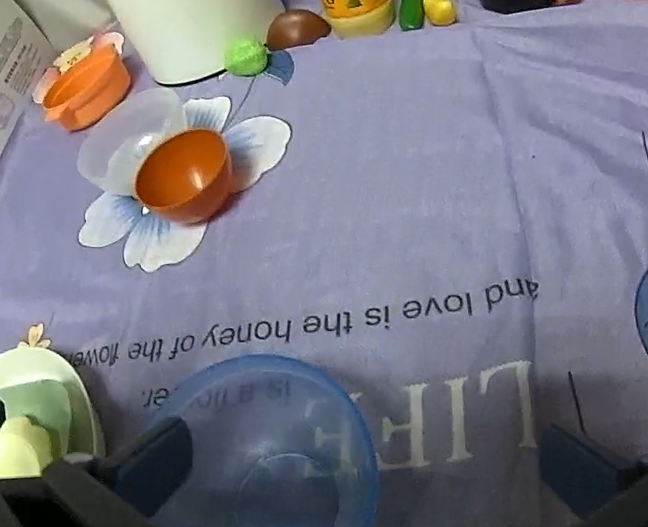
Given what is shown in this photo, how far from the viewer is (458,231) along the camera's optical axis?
0.27 metres

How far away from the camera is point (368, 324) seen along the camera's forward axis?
25.6 cm

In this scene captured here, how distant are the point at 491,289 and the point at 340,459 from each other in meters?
0.10

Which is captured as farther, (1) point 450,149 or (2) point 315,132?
(2) point 315,132

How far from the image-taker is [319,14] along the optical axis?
45.5cm

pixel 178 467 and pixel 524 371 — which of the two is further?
pixel 524 371

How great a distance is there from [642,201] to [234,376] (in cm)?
21.7

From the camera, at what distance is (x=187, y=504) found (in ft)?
0.75

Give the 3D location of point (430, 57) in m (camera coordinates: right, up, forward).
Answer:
(0.074, 0.149, 0.363)

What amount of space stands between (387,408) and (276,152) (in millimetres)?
198

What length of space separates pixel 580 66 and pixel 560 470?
0.974 feet

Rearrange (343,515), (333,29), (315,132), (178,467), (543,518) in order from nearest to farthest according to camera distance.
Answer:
(178,467), (543,518), (343,515), (315,132), (333,29)

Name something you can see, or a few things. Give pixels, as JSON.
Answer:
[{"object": "clear blue bowl", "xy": [275, 470]}]

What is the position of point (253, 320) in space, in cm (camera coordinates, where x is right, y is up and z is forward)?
(-3.7, -3.0, 27.9)

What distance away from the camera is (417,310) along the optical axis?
25.2 cm

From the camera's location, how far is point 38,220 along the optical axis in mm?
415

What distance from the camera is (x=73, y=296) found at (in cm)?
34.4

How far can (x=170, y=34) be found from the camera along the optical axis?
1.382ft
